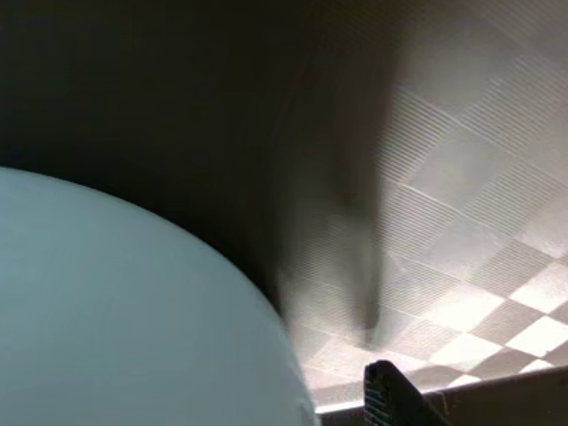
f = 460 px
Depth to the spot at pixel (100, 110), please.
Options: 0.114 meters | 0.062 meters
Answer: 0.062 meters
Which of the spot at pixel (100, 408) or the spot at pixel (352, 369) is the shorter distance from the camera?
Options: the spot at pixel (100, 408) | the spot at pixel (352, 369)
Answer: the spot at pixel (100, 408)
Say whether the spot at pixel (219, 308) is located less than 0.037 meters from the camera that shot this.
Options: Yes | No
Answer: No
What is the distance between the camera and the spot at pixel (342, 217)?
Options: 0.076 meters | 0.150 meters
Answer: 0.076 meters
